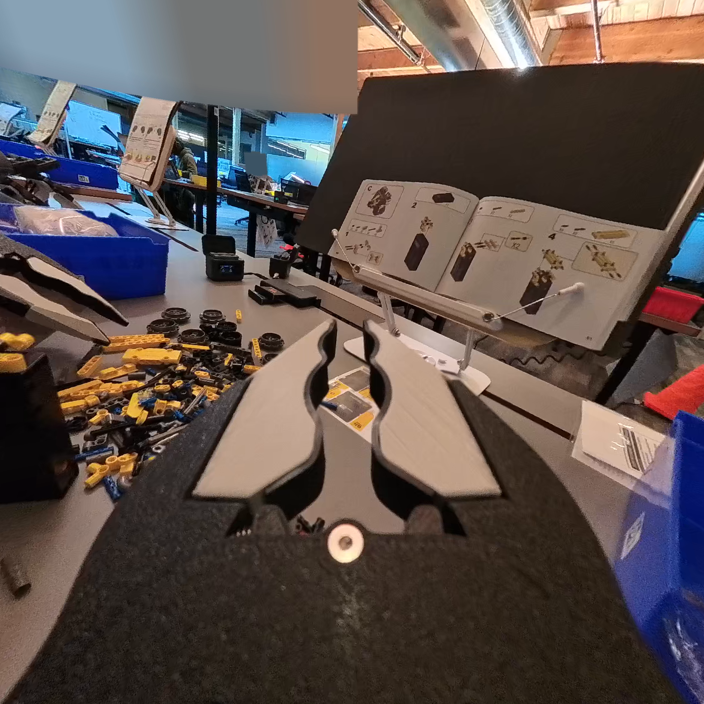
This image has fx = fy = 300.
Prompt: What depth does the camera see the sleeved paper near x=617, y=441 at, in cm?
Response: 42.8 centimetres

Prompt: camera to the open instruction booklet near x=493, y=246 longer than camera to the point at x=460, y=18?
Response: no

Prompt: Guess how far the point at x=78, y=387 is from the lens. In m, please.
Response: 0.299 metres

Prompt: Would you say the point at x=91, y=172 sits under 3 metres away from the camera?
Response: yes

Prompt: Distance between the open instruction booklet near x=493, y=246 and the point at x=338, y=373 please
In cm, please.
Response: 25.5 centimetres

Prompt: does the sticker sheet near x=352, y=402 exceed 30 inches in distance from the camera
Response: no

